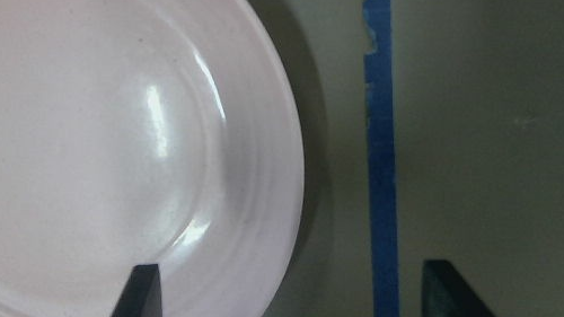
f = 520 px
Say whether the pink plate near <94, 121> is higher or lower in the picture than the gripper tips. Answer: higher
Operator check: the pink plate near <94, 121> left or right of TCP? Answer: left
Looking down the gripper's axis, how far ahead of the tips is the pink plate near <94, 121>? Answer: 0.054 m
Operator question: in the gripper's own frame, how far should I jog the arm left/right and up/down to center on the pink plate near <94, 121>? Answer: left: 0.075 m / up: 0.041 m
